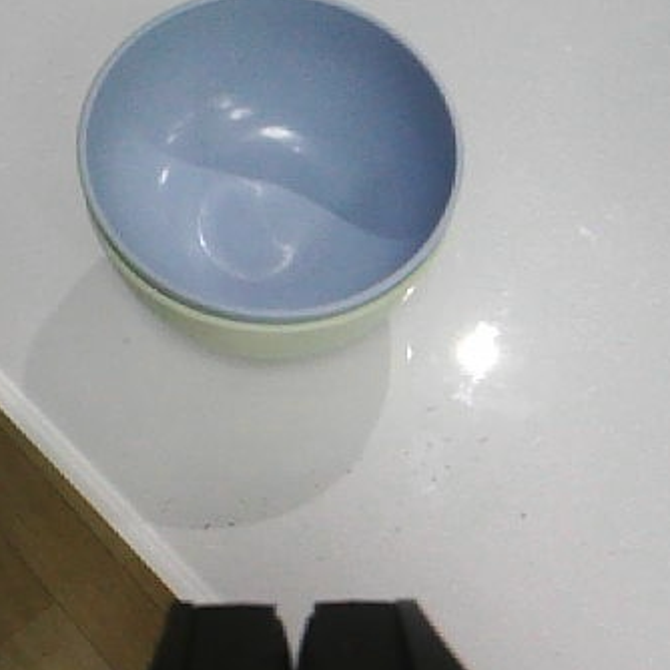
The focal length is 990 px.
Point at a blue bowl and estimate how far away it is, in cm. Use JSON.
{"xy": [271, 161], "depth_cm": 40.8}
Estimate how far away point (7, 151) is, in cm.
43.6
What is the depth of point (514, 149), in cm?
44.9
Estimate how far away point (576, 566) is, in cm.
35.8
